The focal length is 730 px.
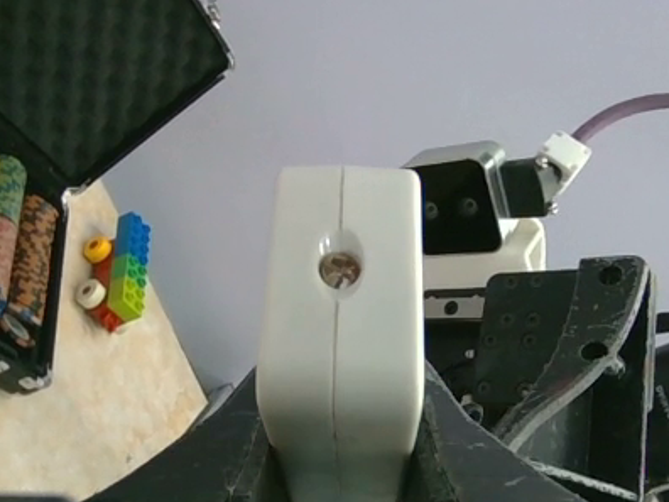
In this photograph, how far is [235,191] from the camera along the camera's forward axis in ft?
2.984

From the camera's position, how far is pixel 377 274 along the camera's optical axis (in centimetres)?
9.4

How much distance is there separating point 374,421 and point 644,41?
83.3 cm

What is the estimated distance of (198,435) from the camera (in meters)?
0.105

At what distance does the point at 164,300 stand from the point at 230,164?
199 millimetres

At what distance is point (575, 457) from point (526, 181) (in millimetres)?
120

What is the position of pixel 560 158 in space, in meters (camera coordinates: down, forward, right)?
(-0.038, 0.299, 0.092)

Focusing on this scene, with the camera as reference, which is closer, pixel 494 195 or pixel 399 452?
pixel 399 452

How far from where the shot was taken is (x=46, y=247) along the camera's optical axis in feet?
2.058

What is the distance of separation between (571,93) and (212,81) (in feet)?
1.333

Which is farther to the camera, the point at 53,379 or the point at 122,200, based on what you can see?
the point at 122,200

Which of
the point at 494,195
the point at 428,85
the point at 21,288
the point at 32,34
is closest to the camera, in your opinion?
the point at 494,195

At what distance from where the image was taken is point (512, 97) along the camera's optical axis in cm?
84.2

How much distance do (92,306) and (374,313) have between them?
0.668 metres

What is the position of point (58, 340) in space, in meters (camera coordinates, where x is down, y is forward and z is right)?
(0.082, 0.662, -0.251)

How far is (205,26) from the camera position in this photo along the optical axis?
675mm

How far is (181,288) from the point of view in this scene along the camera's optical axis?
0.945 meters

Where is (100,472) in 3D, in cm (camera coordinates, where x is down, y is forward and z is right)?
(19.8, 64.5, -20.9)

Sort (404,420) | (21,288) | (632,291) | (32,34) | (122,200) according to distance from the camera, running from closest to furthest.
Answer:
(404,420) → (632,291) → (21,288) → (32,34) → (122,200)

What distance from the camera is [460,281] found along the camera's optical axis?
29.6 cm

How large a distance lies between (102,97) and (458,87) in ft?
1.308

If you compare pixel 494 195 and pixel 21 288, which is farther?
pixel 21 288

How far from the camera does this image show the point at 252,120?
0.889 metres
